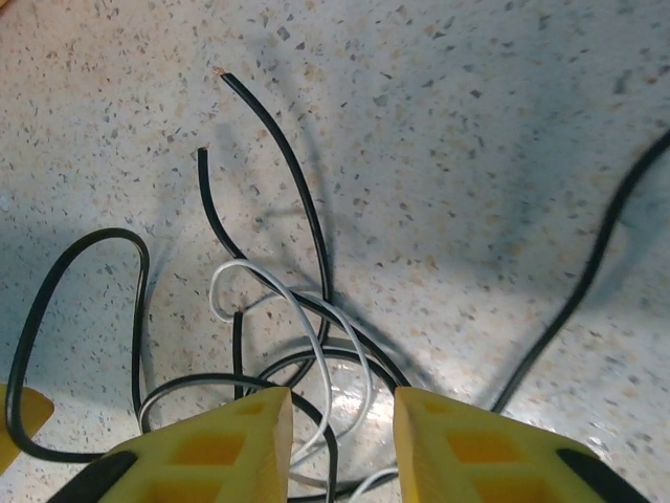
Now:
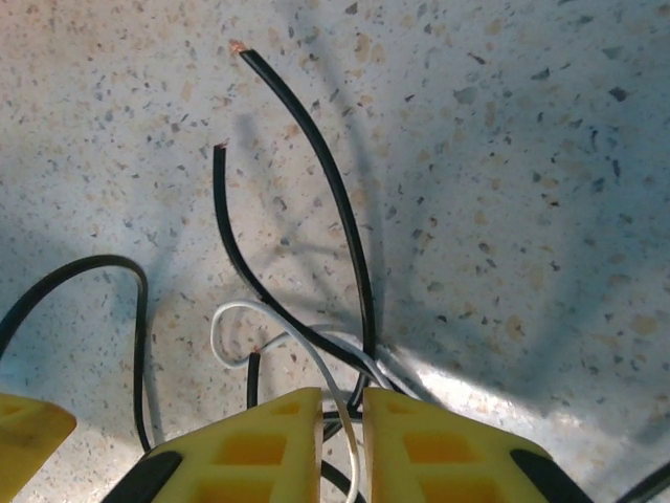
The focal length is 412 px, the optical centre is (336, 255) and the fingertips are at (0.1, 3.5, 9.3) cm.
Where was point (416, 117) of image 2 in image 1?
[349, 118]
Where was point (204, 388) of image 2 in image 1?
[195, 355]
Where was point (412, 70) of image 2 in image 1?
[344, 85]
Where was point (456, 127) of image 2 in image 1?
[377, 122]
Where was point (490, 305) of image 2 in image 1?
[411, 249]
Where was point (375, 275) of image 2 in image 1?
[328, 237]
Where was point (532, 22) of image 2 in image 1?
[418, 50]
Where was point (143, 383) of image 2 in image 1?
[140, 360]
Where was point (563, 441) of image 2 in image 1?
[473, 348]
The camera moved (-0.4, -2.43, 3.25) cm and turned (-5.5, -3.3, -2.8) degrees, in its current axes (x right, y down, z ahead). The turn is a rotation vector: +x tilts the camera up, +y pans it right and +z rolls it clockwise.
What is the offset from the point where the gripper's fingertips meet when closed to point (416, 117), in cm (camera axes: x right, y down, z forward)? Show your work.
Match in image 1: (349, 118)
Lens distortion: small
With the camera's turn undone = (349, 118) rotated by (5.5, 3.3, 2.8) degrees = (382, 73)
Shift in y = 73 − 117 = -44 px
Pixels from centre = 73 − 255 = -182 px
Depth = (focal length × move down − pixels from centre × move ahead) / shift = (412 × (-2.43) − (-182) × 3.25) / (-44) = (-1001.16 − (-591.5)) / (-44) = -409.66 / (-44) = 9.3 cm
Right of the camera = (x − centre x) × depth / focal length = (416 − 336) × 9.3 / 412 = 1.8 cm
Down from the camera = (y − centre y) × depth / focal length = (117 − 255) × 9.3 / 412 = -3.1 cm
From the fingertips = (right, down, depth) − fingertips = (1.8, -3.1, 9.3) − (0.1, 3.5, 9.3) = (1.7, -6.6, 0.0) cm
Between the fingers? no
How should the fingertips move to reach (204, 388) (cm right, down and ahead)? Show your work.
Match in image 1: (195, 355)
Lens distortion: small
With the camera's turn undone = (195, 355) rotated by (5.5, 3.3, 2.8) degrees = (220, 306)
Shift in y = 306 − 388 = -82 px
Pixels from centre = 306 − 255 = 51 px
Depth = (focal length × move down − pixels from centre × move ahead) / shift = (412 × (-2.43) − 51 × 3.25) / (-82) = (-1001.16 − 165.75) / (-82) = -1166.91 / (-82) = 14.2 cm
Right of the camera = (x − centre x) × depth / focal length = (204 − 336) × 14.2 / 412 = -4.5 cm
Down from the camera = (y − centre y) × depth / focal length = (388 − 255) × 14.2 / 412 = 4.6 cm
From the fingertips = (right, down, depth) − fingertips = (-4.5, 4.6, 14.2) − (0.1, 3.5, 9.3) = (-4.6, 1.1, 4.9) cm
Between the fingers? no
